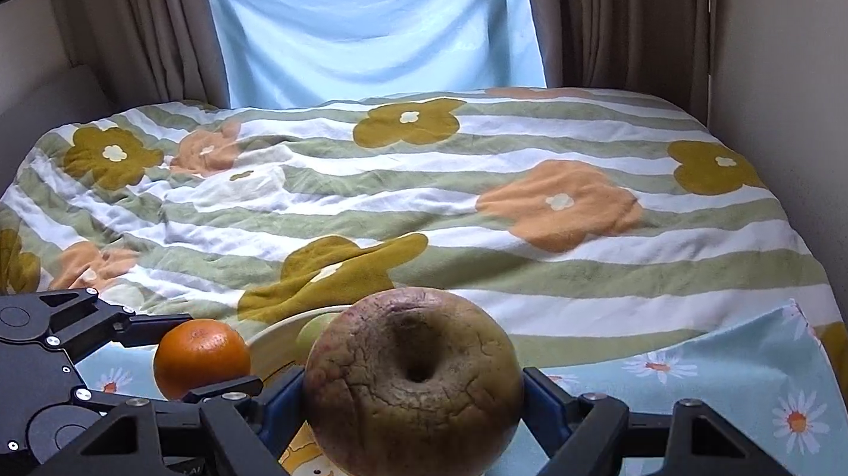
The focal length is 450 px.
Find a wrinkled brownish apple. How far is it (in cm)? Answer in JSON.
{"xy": [413, 379], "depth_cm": 11.7}
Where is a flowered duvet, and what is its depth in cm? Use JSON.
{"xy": [595, 220], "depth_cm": 67.4}
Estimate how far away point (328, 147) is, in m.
0.999
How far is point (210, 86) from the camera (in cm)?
142.2
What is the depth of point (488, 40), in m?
1.302
